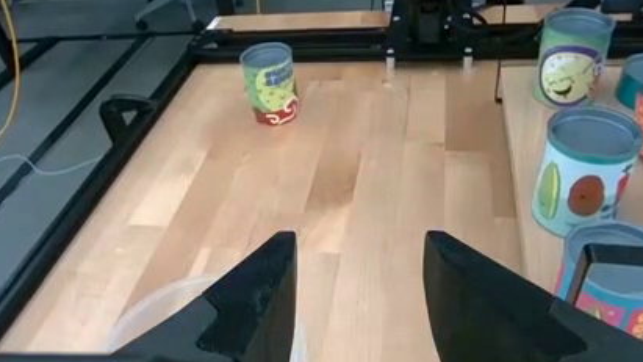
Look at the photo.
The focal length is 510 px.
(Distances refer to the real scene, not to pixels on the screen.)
distance from point 58,72 to point 271,163? Roughly is fine.
256 centimeters
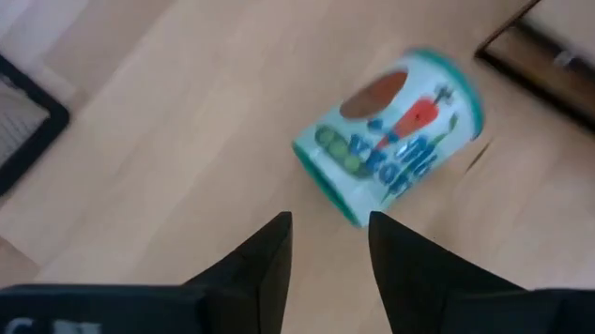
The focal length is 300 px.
distance from point 89,27 to point 569,267? Roughly is fine.
37 centimeters
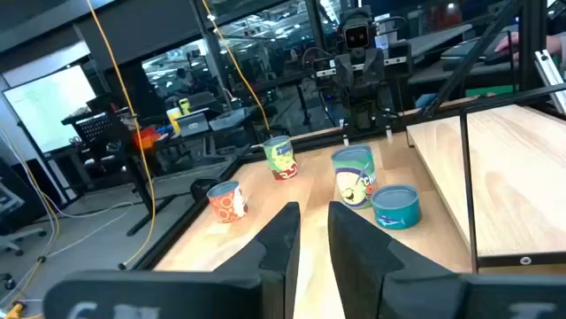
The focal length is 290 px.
distance from point 483,210 to point 546,145? Roughly is fine.
18 centimeters
